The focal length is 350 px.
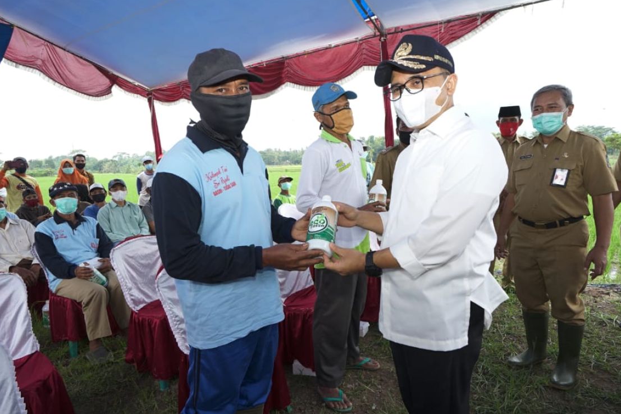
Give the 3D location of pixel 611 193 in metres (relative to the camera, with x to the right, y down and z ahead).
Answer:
(1.99, -0.09, 2.30)

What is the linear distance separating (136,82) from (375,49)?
17.0 feet

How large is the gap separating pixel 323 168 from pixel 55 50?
6074mm

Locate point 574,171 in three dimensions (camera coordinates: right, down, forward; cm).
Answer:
(177, -24, 234)

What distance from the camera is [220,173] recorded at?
1385 millimetres

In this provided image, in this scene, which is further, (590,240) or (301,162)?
(590,240)

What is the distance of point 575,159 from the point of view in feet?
7.68

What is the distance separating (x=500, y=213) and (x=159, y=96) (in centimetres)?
712

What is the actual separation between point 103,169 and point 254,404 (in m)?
33.4

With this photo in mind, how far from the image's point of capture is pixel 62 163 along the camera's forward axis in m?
6.62

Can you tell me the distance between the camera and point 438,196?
118 cm

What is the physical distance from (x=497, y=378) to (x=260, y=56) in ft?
20.0

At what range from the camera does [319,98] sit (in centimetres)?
244

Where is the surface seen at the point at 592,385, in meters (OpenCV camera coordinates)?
(2.05, 1.29, 2.51)

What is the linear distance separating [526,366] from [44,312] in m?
4.74

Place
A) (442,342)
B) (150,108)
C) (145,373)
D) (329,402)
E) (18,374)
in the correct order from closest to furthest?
1. (442,342)
2. (18,374)
3. (329,402)
4. (145,373)
5. (150,108)

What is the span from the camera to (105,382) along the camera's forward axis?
2843 millimetres

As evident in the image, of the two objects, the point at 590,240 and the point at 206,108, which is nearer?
the point at 206,108

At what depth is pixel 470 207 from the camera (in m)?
1.11

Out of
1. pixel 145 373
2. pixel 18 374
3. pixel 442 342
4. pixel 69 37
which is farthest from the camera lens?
pixel 69 37

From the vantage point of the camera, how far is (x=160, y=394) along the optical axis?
2643 millimetres

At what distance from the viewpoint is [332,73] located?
614 centimetres

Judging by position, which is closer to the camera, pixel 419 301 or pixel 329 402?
pixel 419 301
